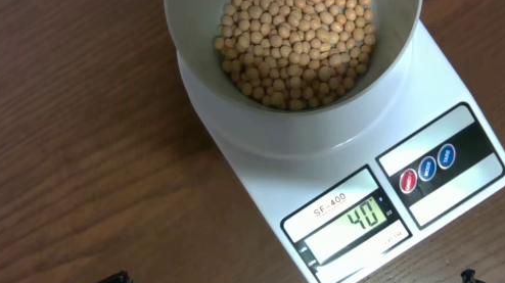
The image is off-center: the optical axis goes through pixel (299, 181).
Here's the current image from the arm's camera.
Assuming the axes x right, y down, z forward, what is the location of the display in m relative to the camera?
(0.041, 0.023, 0.212)
